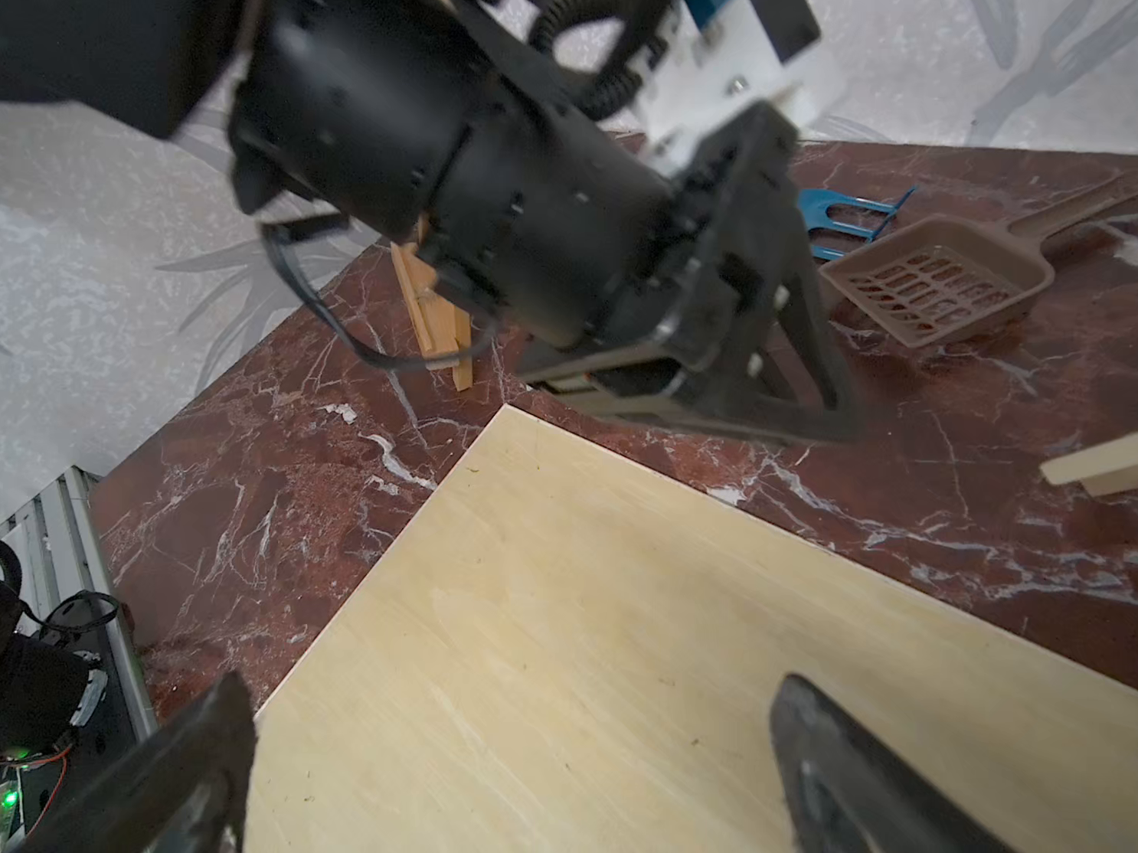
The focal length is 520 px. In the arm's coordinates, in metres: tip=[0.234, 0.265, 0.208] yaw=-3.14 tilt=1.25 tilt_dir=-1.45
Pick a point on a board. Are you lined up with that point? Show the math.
Board: at (525, 698)
Where the gripper would land if lowered straight down: (659, 835)
Error right in the image ≈ -0.060 m
Error up in the image ≈ 0.056 m
Image right, in the arm's axes = (cos(yaw), sin(yaw)) = (cos(-3.14), sin(-3.14)) = (-1.000, -0.002)
Image up, in the arm's axes = (-sin(yaw), cos(yaw)) = (0.002, -1.000)
Move = error right · image right + error up · image up = -0.060 · (-1.000, -0.002) + 0.056 · (0.002, -1.000) = (0.060, -0.056) m
New position = tip + move = (0.234, 0.265) + (0.060, -0.056) = (0.294, 0.209) m
Distance to move = √(0.060² + (-0.056)²) = 0.082 m
Lined up (within 0.02 m)? 0.082 ≥ 0.02, so no
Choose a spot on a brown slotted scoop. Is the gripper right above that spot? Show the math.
Brown slotted scoop: at (954, 274)
Where the gripper would land if lowered straight down: (659, 835)
Error right in the image ≈ 0.250 m
Error up in the image ≈ 0.272 m
Image right, in the arm's axes = (cos(yaw), sin(yaw)) = (cos(-3.14), sin(-3.14)) = (-1.000, -0.002)
Image up, in the arm's axes = (-sin(yaw), cos(yaw)) = (0.002, -1.000)
Move = error right · image right + error up · image up = 0.250 · (-1.000, -0.002) + 0.272 · (0.002, -1.000) = (-0.249, -0.273) m
New position = tip + move = (0.234, 0.265) + (-0.249, -0.273) = (-0.015, -0.008) m
Distance to move = √((-0.249)² + (-0.273)²) = 0.369 m
Lined up (within 0.02 m)? 0.369 ≥ 0.02, so no
